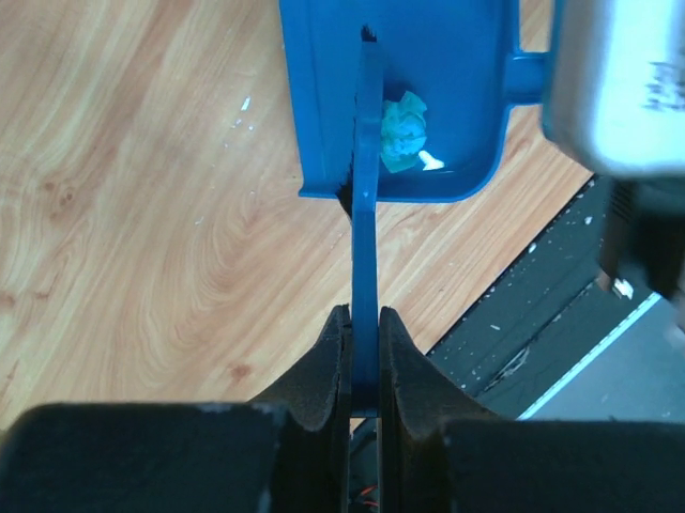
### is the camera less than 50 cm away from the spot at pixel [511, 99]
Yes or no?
yes

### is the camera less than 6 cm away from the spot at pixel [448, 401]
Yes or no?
no

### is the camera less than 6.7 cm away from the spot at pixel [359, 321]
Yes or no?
no

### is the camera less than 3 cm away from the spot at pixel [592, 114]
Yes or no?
no

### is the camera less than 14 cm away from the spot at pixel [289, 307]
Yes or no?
no

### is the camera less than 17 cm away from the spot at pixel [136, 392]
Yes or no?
no

